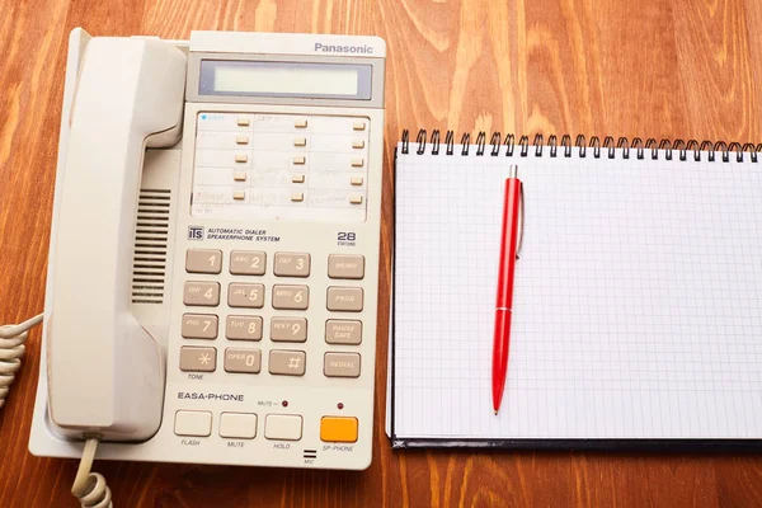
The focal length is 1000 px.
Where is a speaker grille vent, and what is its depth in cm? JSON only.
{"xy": [151, 247], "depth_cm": 52.4}
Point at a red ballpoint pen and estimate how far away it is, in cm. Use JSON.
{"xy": [506, 280], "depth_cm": 56.0}
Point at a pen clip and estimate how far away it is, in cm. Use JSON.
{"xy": [520, 220], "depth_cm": 57.6}
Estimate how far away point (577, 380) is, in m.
0.557
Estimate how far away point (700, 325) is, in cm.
57.0
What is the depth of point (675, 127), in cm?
61.2
